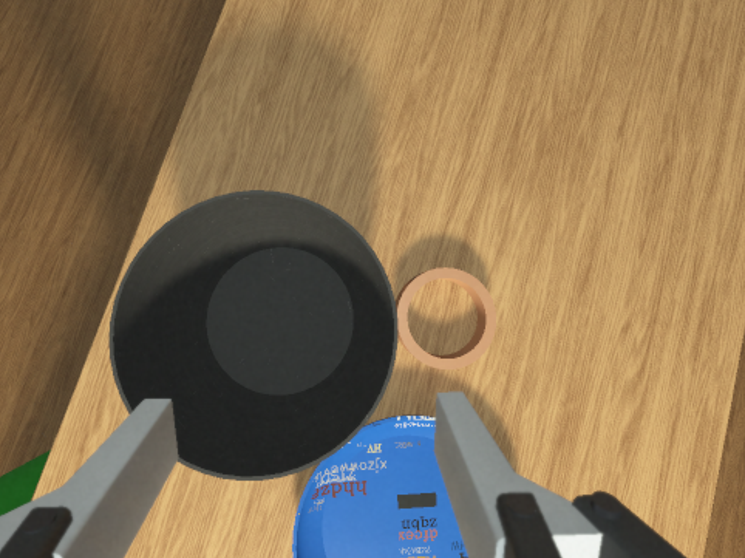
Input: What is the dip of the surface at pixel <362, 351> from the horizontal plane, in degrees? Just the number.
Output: 75
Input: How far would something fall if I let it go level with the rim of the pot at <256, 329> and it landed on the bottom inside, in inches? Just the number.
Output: 4.9
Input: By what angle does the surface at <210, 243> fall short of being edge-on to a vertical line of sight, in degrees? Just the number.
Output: 11
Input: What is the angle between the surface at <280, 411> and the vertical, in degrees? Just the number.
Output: 17
